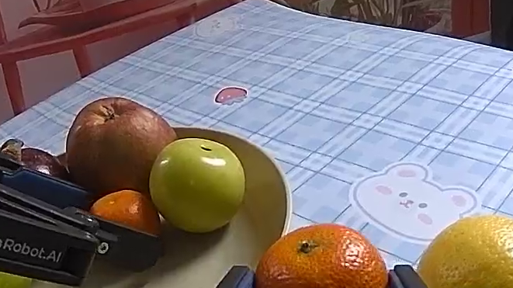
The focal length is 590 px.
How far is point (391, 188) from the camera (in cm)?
30.5
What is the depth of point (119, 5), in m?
0.880
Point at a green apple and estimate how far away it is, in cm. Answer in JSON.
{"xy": [198, 175], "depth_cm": 26.8}
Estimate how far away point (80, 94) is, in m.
0.495
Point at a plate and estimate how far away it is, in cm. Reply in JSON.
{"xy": [194, 262], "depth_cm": 27.0}
